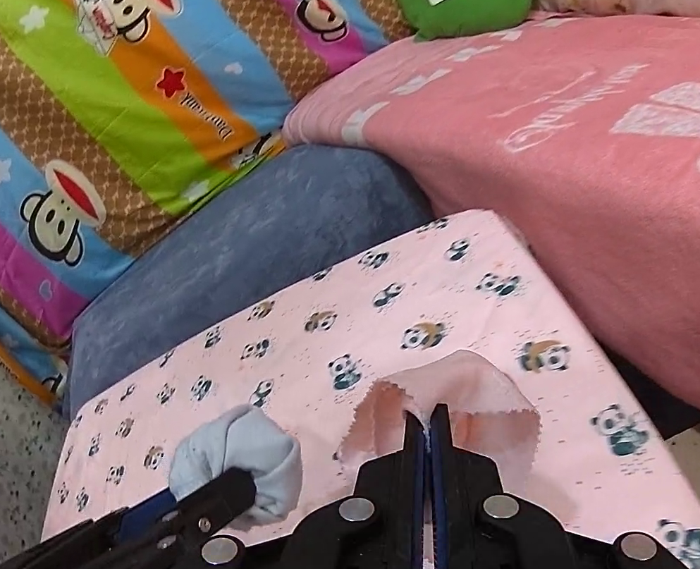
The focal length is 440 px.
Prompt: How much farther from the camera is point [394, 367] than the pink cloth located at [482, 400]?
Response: 7.9 inches

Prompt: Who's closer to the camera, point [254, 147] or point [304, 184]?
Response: point [304, 184]

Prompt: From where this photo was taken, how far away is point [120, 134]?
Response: 30.7 inches

